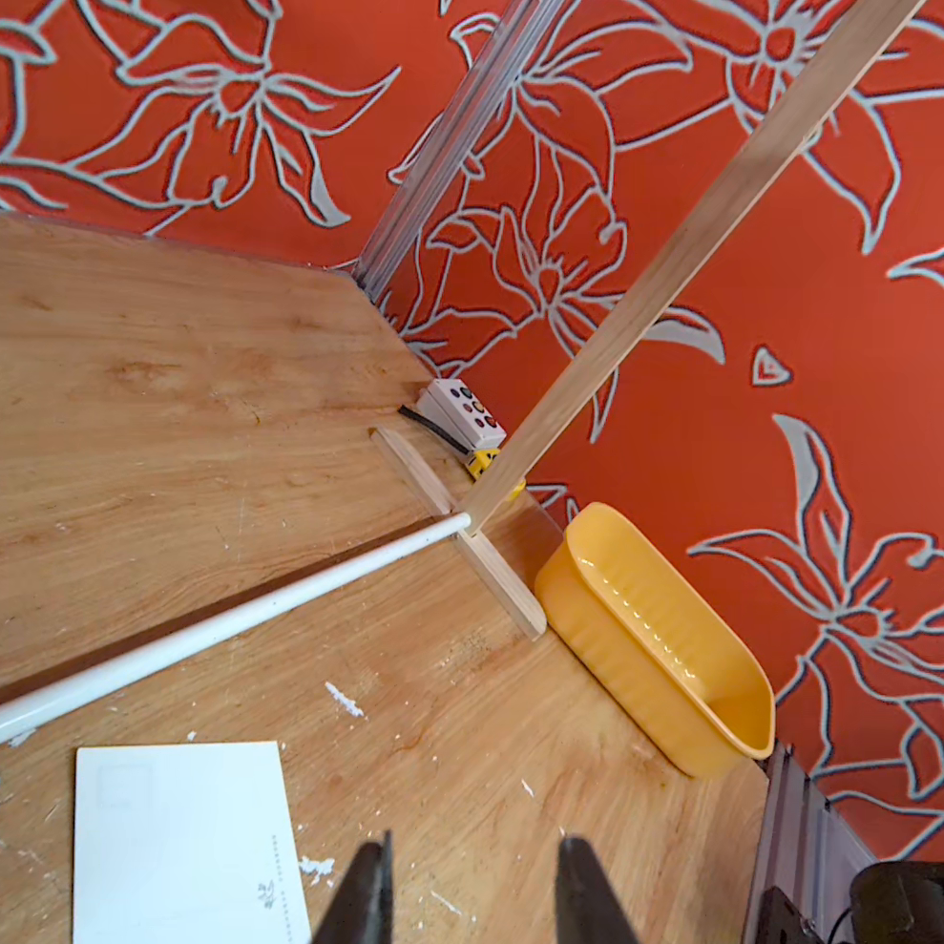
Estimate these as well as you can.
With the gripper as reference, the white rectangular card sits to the left.
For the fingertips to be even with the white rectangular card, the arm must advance 10.4 centimeters.
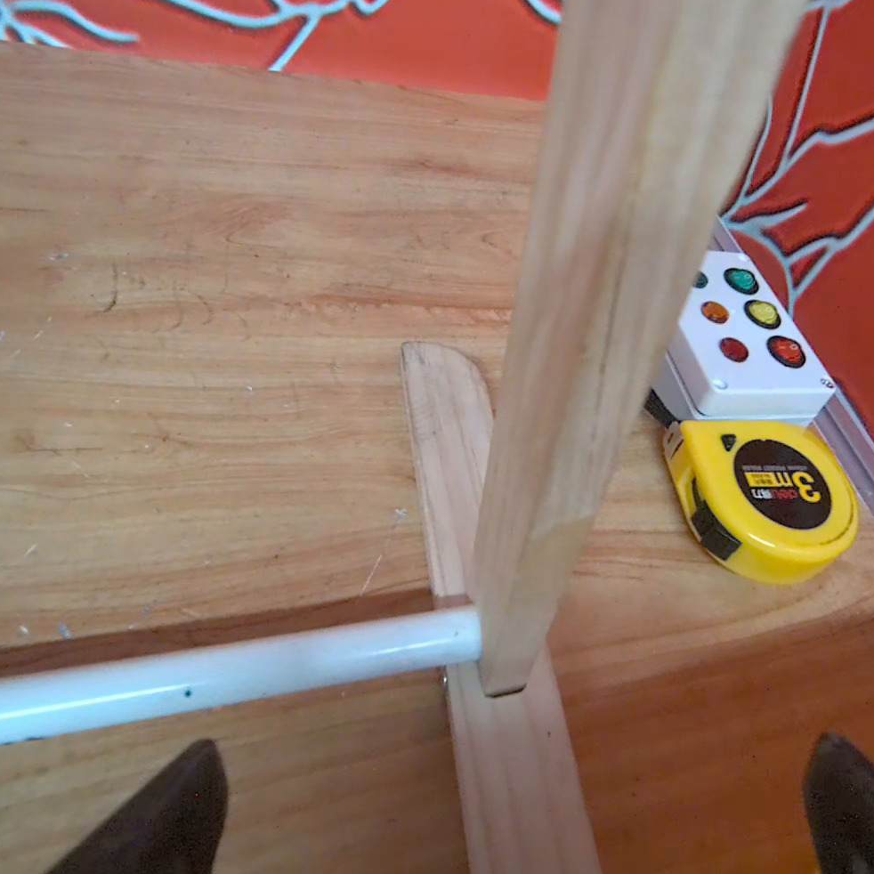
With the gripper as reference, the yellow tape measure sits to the right.
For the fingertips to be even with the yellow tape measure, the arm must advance 11.5 centimeters.
